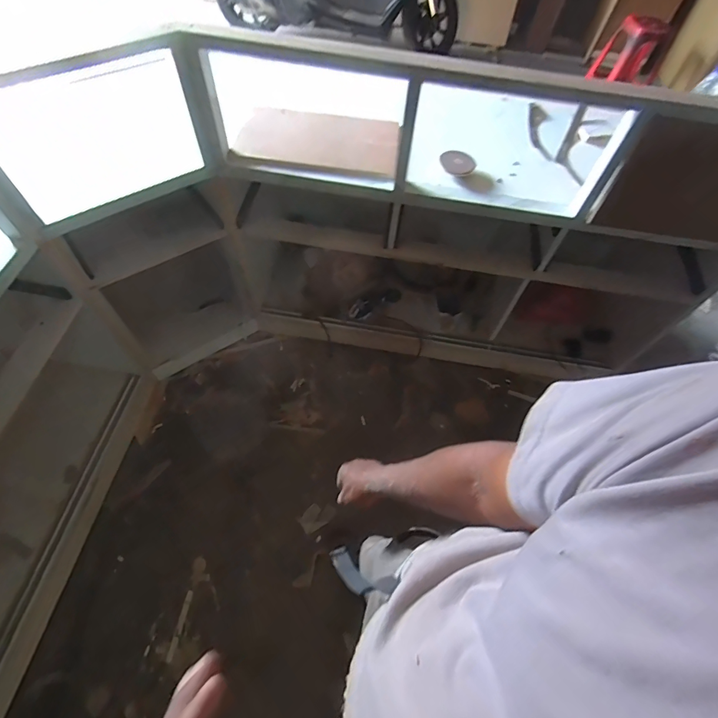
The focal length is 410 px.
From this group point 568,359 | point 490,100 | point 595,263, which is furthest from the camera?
point 568,359

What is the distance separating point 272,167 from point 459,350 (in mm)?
966

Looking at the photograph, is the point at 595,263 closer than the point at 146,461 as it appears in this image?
Yes

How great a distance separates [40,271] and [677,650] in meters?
1.377

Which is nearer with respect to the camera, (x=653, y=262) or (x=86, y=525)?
(x=653, y=262)

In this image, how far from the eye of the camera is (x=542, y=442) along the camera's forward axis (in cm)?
32.5

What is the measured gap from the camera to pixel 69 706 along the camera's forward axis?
3.835ft

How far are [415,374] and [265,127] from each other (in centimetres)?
102.5

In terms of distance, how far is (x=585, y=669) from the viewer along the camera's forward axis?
18.4 cm

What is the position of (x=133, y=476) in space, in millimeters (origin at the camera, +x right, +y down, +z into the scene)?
(-802, 420, 1470)

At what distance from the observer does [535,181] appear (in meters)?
1.165

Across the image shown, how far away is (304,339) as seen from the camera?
1.706 metres

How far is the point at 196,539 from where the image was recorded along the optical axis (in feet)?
4.495

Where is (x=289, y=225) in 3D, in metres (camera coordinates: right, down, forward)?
(-0.227, -0.439, 1.353)

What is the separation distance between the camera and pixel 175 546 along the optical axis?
135.6cm

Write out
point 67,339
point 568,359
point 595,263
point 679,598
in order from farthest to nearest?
1. point 568,359
2. point 67,339
3. point 595,263
4. point 679,598

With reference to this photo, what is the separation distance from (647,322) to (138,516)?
194.1 cm

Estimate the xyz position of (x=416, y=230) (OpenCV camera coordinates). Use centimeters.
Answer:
(17.7, -39.2, 126.3)

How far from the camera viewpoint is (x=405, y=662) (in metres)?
0.319

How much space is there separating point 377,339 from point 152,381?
0.882 metres

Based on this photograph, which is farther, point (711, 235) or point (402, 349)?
point (402, 349)

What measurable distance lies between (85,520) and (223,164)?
3.924ft

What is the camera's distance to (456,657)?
11.66 inches
